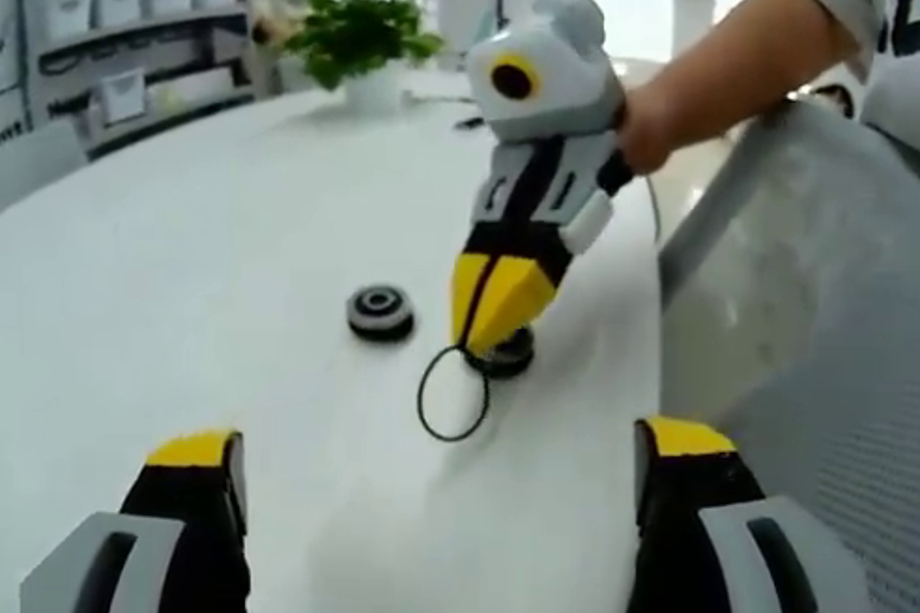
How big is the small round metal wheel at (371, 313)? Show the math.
Real size ≈ 4.1 cm
Edge pixels: (346, 313), (412, 313)
Size in pixels = 412 − 346 = 66 px
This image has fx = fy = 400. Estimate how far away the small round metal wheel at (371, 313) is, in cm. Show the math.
Distance = focal length × real size ÷ size in pixels = 400 × 4.1 ÷ 66 = 24.8 cm
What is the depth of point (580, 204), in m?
0.18
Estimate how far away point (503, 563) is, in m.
0.12
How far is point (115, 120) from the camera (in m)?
1.61
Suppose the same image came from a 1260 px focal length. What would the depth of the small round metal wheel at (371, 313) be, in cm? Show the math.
Distance = focal length × real size ÷ size in pixels = 1260 × 4.1 ÷ 66 = 78.3 cm
